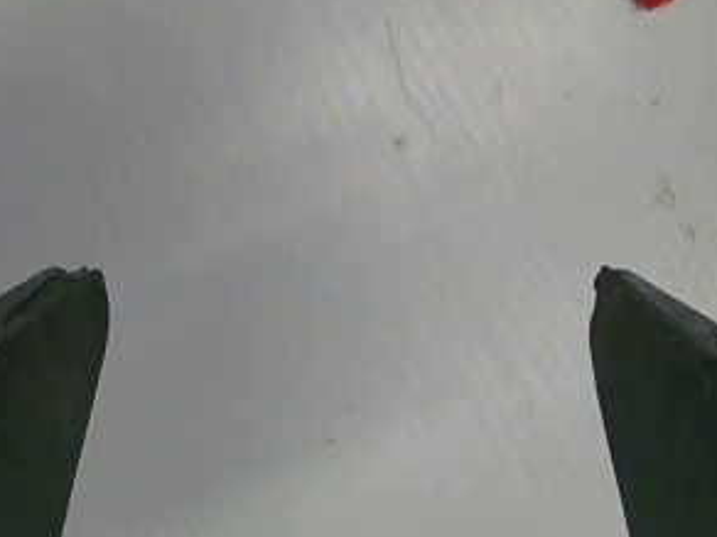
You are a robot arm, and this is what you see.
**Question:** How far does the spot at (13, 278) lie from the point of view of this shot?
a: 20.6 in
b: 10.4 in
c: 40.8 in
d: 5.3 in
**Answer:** b

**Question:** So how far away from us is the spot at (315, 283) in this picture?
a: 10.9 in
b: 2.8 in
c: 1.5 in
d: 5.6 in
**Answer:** a

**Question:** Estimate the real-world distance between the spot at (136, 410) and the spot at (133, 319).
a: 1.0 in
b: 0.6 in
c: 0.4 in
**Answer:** a

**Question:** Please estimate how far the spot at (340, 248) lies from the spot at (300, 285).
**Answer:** 0.6 in

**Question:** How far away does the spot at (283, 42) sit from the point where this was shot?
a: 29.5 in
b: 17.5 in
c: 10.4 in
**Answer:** c

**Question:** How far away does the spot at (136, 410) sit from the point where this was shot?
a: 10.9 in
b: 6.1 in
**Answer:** a

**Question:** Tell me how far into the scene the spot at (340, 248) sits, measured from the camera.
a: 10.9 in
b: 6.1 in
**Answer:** a

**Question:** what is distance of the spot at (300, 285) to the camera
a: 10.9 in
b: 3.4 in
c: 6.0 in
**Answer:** a

